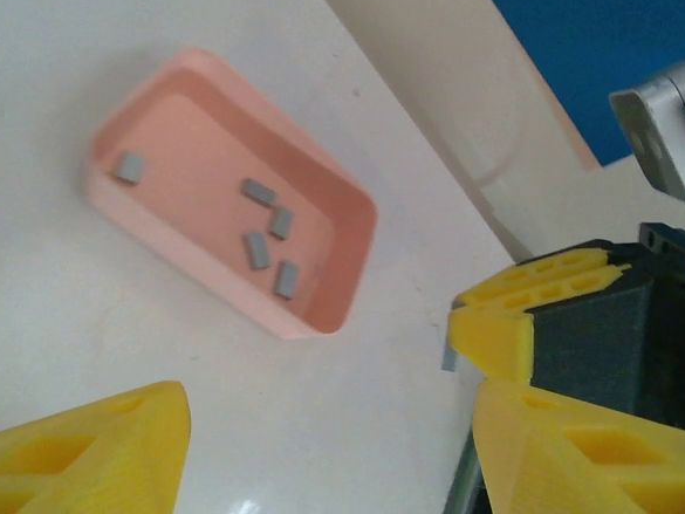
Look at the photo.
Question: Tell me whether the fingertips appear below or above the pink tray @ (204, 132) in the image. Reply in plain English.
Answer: The fingertips appear below the pink tray @ (204, 132) in the image.

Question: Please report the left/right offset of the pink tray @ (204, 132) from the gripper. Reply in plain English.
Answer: 90 mm left.

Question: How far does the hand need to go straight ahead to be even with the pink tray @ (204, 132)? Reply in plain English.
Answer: The pink tray @ (204, 132) is 260 mm ahead.

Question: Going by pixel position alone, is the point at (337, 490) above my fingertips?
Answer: No.

